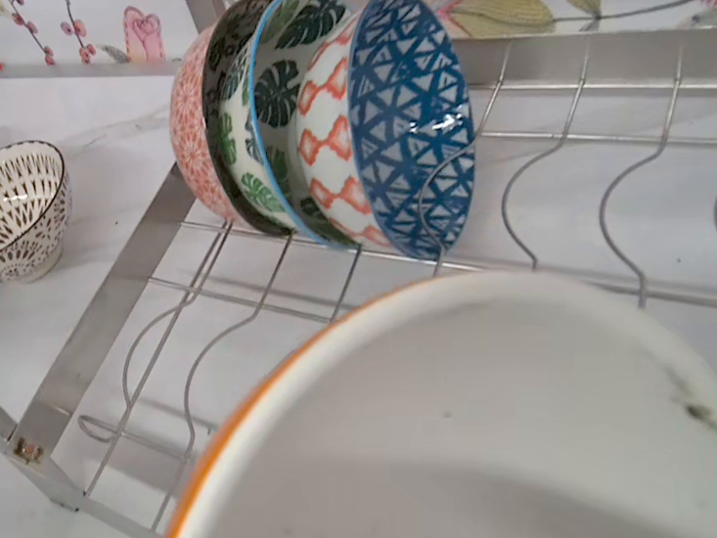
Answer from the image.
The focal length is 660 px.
What depth would a depth sensor at the camera report for the surface at [287, 6]? Use cm.
31.8 cm

Of the two, the surface at [355, 33] and the surface at [462, 110], which one is farther back?
the surface at [462, 110]

Tell me the distance from the viewpoint to the surface at [79, 340]. Use cm.
30.3 cm

What is the distance between the camera and the surface at [56, 37]? Use cm.
63.5 cm

The surface at [25, 159] closer than 30 cm to the lens?
no

Give me the depth of the surface at [602, 528]. Use cm.
13.6 cm

